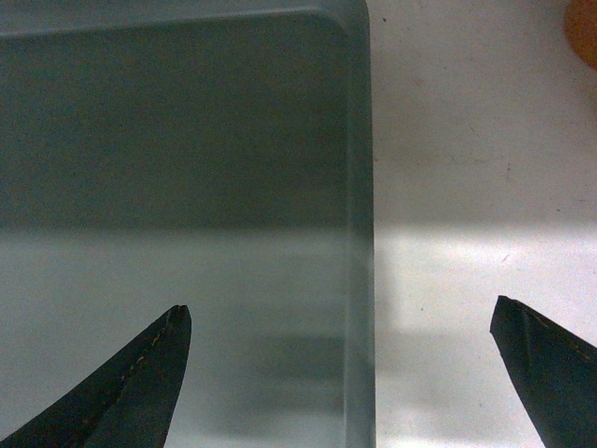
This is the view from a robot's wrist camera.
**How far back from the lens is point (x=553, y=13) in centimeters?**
17

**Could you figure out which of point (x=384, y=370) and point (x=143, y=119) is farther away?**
point (x=143, y=119)

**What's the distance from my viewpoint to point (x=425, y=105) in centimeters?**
17

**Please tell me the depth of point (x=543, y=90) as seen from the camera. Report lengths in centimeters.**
16

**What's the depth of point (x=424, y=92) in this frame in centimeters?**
17

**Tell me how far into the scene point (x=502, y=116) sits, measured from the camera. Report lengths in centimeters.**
16

